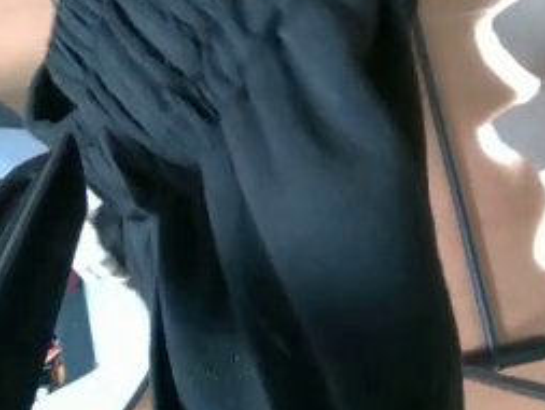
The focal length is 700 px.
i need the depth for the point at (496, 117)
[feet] 4.6
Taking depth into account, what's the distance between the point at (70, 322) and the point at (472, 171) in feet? 2.8
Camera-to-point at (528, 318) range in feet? 4.5
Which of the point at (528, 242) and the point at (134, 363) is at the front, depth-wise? point at (134, 363)
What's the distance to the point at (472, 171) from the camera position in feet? 4.6
